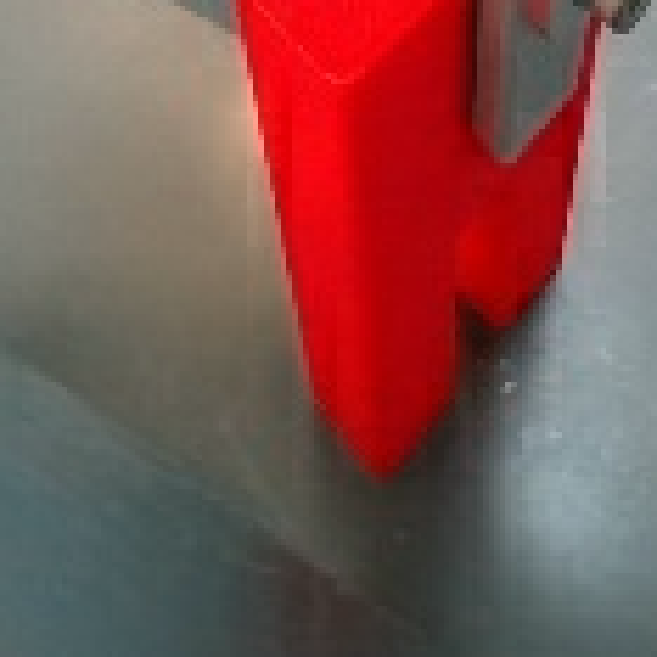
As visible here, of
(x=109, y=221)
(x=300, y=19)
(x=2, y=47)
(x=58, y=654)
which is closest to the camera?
(x=300, y=19)

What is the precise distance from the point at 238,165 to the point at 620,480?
11.3 cm

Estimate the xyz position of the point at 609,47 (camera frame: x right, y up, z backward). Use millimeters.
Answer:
(79, 59, -236)

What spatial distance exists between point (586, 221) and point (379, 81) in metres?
0.110

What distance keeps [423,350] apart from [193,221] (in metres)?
0.075

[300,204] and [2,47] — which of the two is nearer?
[300,204]

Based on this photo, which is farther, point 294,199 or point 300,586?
point 300,586

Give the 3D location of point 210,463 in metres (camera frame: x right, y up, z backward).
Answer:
(-0.026, -0.022, -0.204)

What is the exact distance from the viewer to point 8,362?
0.202m

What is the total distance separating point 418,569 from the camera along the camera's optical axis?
190 mm

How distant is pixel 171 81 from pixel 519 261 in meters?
0.109

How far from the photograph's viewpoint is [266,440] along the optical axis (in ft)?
0.670

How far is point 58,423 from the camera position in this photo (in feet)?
0.625

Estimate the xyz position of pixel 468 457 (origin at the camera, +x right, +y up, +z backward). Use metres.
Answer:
(0.032, -0.021, -0.198)

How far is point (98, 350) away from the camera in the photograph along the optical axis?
217 mm

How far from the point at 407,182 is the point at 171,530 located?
72 mm

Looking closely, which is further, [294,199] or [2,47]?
[2,47]

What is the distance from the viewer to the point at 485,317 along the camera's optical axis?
209 millimetres

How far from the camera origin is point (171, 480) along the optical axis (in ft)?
0.630

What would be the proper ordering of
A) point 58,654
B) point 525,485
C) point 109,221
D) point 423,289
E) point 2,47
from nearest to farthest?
1. point 58,654
2. point 423,289
3. point 525,485
4. point 109,221
5. point 2,47

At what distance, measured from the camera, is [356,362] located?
17.2 centimetres

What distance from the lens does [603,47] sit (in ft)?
0.776
